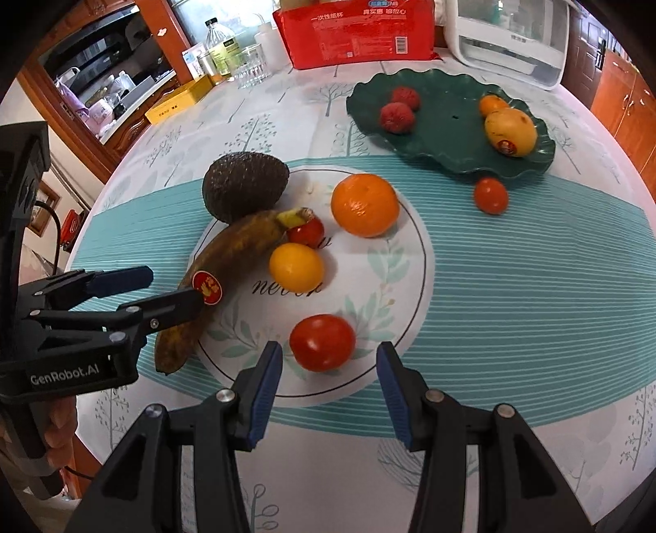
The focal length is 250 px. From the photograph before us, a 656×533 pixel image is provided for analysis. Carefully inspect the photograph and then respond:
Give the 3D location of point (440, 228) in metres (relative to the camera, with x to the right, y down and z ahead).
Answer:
(0.083, -0.039, 0.170)

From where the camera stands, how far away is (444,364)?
0.134 m

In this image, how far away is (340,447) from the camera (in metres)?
0.126

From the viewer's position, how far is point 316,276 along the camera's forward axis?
15.4cm

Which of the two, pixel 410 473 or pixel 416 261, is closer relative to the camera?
pixel 410 473

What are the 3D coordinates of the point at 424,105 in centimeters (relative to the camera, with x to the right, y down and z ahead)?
(11.3, -20.8, 22.8)

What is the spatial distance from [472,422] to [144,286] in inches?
8.88

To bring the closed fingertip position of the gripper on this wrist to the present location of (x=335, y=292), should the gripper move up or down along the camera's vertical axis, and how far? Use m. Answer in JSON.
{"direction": "up", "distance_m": 0.029}

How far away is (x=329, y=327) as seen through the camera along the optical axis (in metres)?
0.133

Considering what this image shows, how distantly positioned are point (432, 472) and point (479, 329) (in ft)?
0.389

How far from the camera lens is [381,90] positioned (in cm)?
24.4

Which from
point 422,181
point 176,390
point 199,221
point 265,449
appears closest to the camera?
point 265,449

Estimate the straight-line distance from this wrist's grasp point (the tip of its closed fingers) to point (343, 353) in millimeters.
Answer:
7

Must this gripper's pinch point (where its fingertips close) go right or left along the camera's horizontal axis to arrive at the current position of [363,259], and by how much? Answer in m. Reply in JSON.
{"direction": "right", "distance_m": 0.023}

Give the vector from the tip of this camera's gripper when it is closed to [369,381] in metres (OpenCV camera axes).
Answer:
(0.023, 0.023, 0.011)

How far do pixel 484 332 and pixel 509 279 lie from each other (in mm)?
45

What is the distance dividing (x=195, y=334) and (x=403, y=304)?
0.143 meters

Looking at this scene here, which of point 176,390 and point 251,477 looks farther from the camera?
point 176,390

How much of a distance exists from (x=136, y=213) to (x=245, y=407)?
349mm

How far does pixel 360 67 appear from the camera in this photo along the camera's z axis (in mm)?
326

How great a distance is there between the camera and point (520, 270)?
144 mm

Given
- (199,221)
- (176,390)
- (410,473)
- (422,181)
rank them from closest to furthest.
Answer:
(410,473) < (176,390) < (422,181) < (199,221)

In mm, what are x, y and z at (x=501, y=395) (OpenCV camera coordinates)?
(108, 71, 117)

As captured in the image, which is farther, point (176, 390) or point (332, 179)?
point (332, 179)

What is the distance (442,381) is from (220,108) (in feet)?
1.703

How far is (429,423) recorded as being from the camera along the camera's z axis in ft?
0.211

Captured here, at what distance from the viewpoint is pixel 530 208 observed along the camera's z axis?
0.525 ft
